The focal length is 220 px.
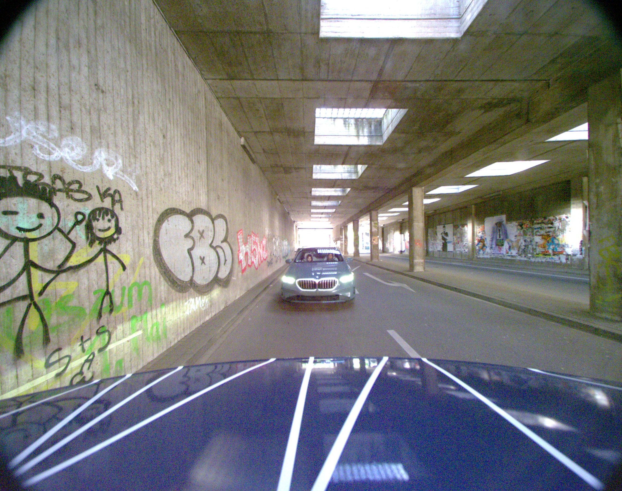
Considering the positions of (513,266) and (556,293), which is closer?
(556,293)

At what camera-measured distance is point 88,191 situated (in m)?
2.13

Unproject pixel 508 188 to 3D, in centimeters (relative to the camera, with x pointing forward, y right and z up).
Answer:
(1368, 1226, 375)

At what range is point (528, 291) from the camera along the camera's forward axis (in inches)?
273

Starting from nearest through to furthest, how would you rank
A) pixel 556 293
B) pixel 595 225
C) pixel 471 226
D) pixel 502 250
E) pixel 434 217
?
pixel 595 225, pixel 556 293, pixel 502 250, pixel 471 226, pixel 434 217

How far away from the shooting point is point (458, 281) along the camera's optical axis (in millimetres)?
8470

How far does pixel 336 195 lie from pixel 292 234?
12244 millimetres

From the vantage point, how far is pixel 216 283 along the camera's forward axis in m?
4.92

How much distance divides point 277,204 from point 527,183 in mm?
14974

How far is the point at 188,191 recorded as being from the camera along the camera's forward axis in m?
3.87

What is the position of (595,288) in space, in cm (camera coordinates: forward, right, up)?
(380, 492, -71)

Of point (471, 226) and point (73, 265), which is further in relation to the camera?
point (471, 226)

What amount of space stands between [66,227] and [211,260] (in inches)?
109

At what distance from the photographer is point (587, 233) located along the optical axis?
3.88 m

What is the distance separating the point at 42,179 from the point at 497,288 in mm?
10551

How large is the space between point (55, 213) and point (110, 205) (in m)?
0.53

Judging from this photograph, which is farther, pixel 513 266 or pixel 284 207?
pixel 284 207

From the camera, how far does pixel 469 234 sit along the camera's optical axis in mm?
18040

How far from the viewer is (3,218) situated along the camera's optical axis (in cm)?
153

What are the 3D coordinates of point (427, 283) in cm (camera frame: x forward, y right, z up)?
(824, 436, -133)

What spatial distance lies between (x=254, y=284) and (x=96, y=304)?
20.0ft

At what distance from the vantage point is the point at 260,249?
9427 mm

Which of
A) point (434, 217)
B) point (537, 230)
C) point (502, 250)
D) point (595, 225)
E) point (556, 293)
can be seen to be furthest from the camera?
point (434, 217)
